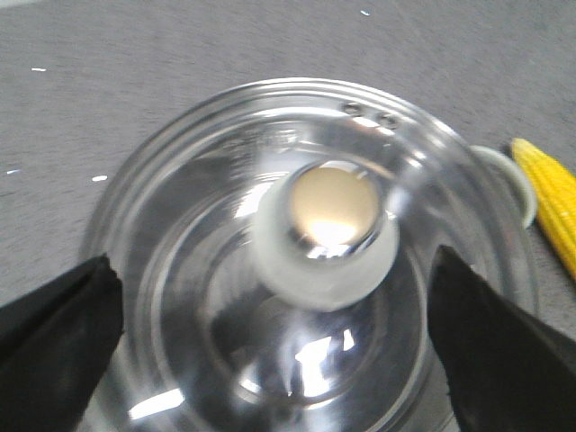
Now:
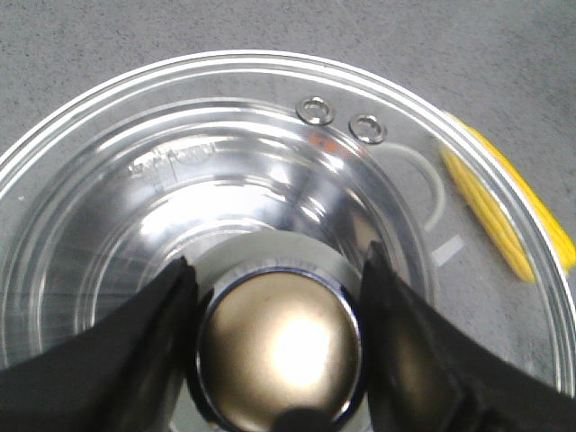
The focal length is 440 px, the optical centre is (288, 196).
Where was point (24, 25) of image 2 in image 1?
[126, 29]
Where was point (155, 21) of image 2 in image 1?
[243, 35]
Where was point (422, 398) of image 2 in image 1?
on the gripper
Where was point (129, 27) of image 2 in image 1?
[219, 39]
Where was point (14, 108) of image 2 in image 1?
[110, 99]
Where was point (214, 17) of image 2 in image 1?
[297, 37]
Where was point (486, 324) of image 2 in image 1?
hidden
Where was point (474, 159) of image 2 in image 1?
out of view
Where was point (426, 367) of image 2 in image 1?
on the gripper
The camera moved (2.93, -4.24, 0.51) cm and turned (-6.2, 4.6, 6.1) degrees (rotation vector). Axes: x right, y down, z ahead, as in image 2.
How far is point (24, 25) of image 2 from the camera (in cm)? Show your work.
Match in image 1: (126, 29)
Lens distortion: small
Corrected for the turn = (126, 29) rotated by (6.2, -4.6, -6.1) degrees = (54, -13)
Parallax in y = -13 − 25 = -38 px
Pixels from centre = -13 − 196 = -209 px
Depth = (focal length × move down − pixels from centre × move ahead) ÷ parallax = (440 × (-4.24) − (-209) × 0.51) ÷ (-38) = (-1865.6 − (-106.59)) ÷ (-38) = -1759.01 ÷ (-38) = 46.3 cm
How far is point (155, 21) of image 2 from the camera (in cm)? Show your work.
Match in image 1: (243, 35)
Lens distortion: small
Corrected for the turn = (243, 35) rotated by (6.2, -4.6, -6.1) degrees = (183, -16)
Parallax in y = -16 − 21 = -37 px
Pixels from centre = -16 − 196 = -212 px
Depth = (focal length × move down − pixels from centre × move ahead) ÷ parallax = (440 × (-4.24) − (-212) × 0.51) ÷ (-37) = (-1865.6 − (-108.12)) ÷ (-37) = -1757.48 ÷ (-37) = 47.5 cm
